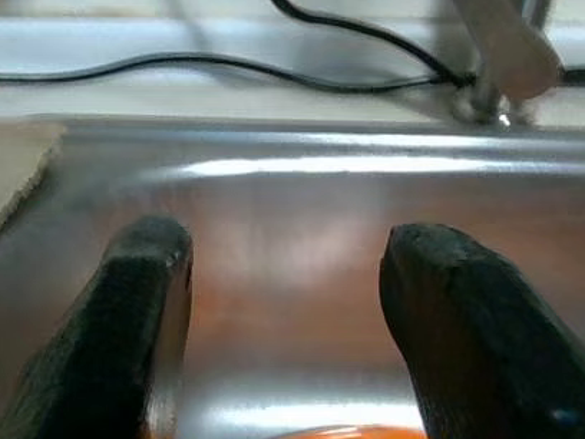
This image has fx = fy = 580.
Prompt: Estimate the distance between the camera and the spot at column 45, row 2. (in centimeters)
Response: about 33.9 cm

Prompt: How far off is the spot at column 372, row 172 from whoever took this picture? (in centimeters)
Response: about 28.5 cm

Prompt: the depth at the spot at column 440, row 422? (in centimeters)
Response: about 7.8 cm

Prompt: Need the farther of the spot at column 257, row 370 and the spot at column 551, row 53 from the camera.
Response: the spot at column 257, row 370

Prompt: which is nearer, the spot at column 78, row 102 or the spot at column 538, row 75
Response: the spot at column 538, row 75

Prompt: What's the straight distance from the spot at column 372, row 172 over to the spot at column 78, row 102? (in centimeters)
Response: about 17.1 cm

